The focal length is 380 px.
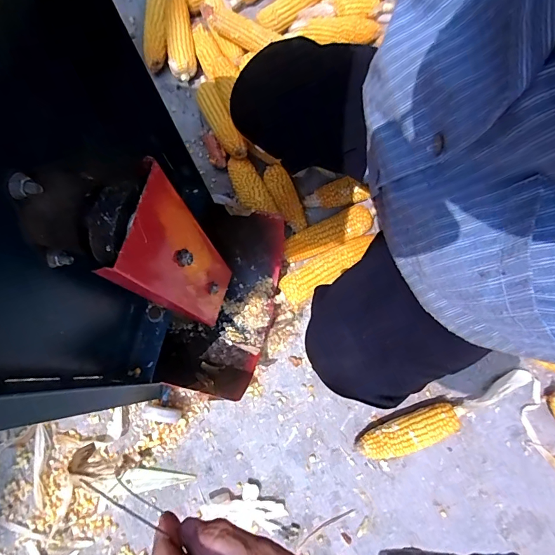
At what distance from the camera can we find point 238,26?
79.3 centimetres

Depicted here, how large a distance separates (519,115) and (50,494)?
0.847m

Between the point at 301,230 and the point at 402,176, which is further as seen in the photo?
the point at 301,230

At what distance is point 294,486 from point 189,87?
84.8cm

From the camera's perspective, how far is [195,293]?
0.703 metres

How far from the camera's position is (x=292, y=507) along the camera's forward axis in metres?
0.654

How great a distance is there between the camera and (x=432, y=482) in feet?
2.148

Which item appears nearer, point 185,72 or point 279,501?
point 279,501

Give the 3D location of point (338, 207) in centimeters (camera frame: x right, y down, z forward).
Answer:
(12.2, -13.9, 76.7)

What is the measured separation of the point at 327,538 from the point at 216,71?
0.893 metres

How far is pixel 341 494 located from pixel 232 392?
0.951 ft

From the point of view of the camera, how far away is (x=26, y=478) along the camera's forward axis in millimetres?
684

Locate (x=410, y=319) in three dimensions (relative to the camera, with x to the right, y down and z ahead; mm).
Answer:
(131, 41, 376)

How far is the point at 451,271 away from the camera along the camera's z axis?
237 millimetres

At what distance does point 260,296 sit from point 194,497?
0.366 m

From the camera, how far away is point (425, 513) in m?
0.643

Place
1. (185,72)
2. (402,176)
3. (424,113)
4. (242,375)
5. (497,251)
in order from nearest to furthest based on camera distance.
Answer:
(497,251) < (424,113) < (402,176) < (242,375) < (185,72)

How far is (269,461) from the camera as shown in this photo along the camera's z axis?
2.201 ft

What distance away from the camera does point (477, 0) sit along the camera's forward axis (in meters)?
0.214

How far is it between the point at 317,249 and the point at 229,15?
0.523 metres

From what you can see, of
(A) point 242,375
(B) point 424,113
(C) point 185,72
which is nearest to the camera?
(B) point 424,113

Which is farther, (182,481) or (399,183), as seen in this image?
(182,481)

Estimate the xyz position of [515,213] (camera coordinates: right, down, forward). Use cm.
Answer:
(12.5, -3.4, 20.1)
